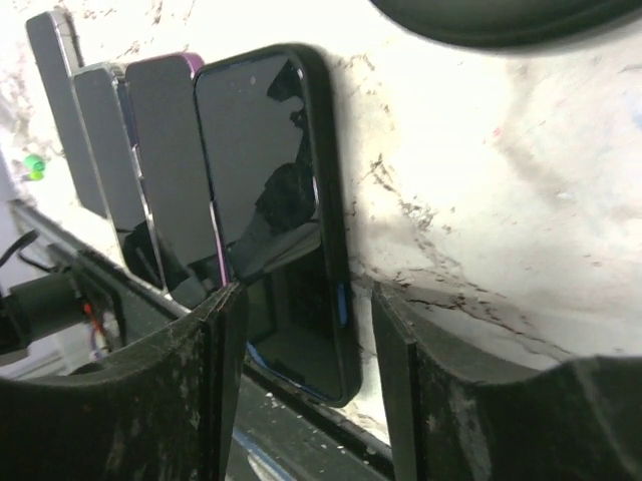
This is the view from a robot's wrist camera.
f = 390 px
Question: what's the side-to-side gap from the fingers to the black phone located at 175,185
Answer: left: 75mm

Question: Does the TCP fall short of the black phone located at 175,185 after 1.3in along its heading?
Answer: yes

